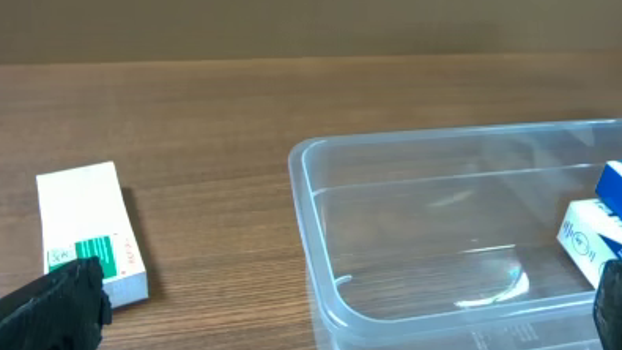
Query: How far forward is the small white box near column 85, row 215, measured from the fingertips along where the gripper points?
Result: Approx. 18.6 cm.
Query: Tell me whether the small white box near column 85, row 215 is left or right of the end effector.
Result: Left.
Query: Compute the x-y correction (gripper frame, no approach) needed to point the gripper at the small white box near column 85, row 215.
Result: 16.9 cm to the left and 13.2 cm down.
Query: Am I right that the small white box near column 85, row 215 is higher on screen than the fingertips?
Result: Yes.
